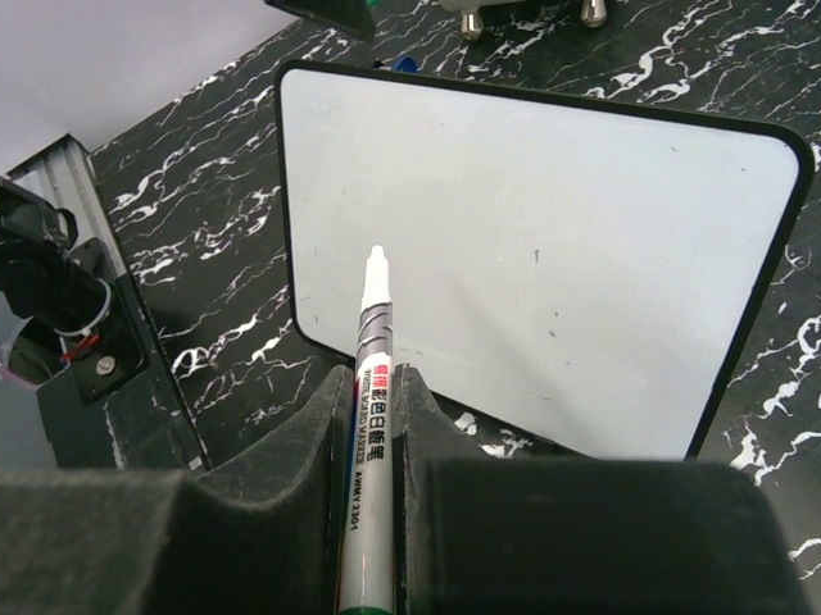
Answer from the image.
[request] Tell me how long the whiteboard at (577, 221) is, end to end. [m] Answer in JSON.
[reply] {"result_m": 0.296}
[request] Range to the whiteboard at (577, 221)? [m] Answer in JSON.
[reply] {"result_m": 0.284}
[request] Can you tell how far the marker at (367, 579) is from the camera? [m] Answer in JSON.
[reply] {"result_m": 0.092}
